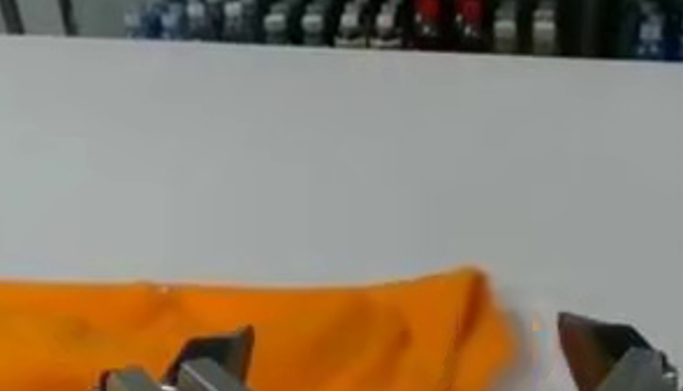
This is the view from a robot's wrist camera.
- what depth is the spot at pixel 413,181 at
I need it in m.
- It's about 0.472 metres away.
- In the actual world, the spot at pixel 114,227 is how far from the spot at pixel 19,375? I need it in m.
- My estimate is 0.120 metres.
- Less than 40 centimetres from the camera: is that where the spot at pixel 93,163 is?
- no
